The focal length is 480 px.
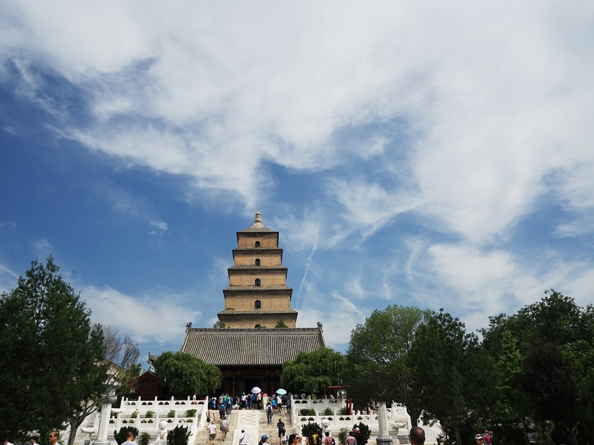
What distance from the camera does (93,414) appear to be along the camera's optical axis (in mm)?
22439

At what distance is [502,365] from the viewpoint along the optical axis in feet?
93.3

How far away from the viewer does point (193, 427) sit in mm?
20602

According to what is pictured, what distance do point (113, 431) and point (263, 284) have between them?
80.2ft

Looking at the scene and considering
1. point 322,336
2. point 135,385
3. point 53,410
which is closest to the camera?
point 53,410

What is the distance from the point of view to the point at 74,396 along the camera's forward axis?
13.2 meters

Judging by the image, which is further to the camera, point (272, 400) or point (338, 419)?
point (272, 400)

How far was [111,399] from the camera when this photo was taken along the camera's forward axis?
21.6m

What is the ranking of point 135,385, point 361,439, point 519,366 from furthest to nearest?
1. point 135,385
2. point 519,366
3. point 361,439

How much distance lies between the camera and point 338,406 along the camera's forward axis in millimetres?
24777

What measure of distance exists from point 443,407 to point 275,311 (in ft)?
91.0

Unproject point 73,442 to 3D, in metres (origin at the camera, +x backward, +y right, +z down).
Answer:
(-20.14, -9.40, 9.26)

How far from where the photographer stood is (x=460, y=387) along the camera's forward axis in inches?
619

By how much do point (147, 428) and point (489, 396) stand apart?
14048 millimetres

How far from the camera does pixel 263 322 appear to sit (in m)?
42.3

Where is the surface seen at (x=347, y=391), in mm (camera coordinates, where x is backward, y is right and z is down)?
(-26094, 2712, 9168)

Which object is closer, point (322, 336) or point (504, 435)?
point (504, 435)

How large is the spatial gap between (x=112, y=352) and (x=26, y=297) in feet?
56.9

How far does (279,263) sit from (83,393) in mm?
31876

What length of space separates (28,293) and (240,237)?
110 ft

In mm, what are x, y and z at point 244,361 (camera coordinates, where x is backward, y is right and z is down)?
(-34154, -3760, 9924)

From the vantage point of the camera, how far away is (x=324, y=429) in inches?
786

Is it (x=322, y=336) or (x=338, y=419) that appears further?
(x=322, y=336)
